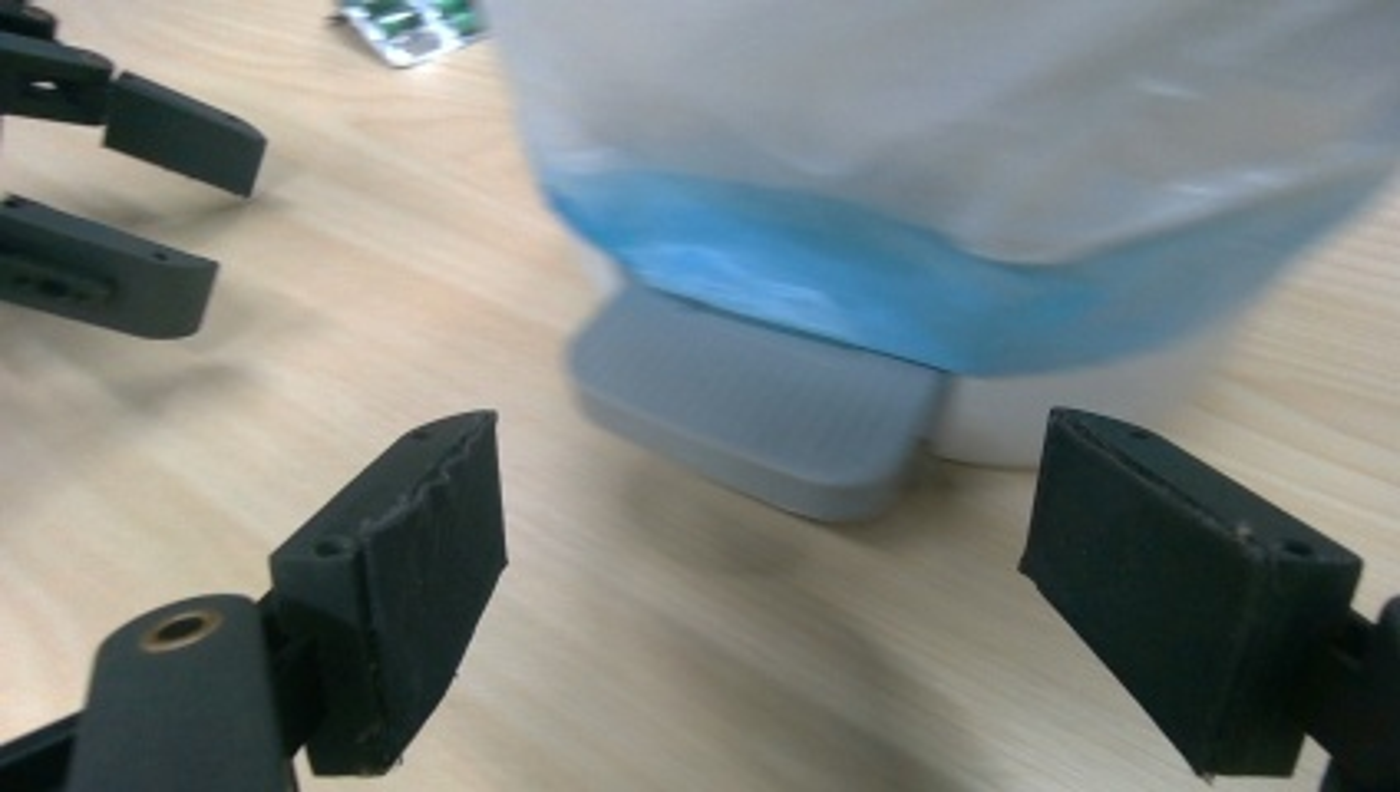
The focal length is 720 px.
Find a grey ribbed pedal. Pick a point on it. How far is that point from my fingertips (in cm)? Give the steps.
Where the fingertips would meet: pixel (755, 437), depth ≈ 11.2 cm
Grey ribbed pedal: pixel (794, 414), depth ≈ 12.7 cm
Forward = object depth - fingertip depth = 12.7 - 11.2 = 1.5 cm
Right of the fingertips ≈ 0.8 cm
Down from the fingertips ≈ -0.3 cm
Total distance = sqrt(forward^2 + right^2 + down^2) = sqrt(1.5^2 + 0.8^2 + (-0.3)^2) = 1.7 cm
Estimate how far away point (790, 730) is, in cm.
12.4
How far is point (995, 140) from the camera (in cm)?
9.5
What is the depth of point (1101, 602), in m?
0.081
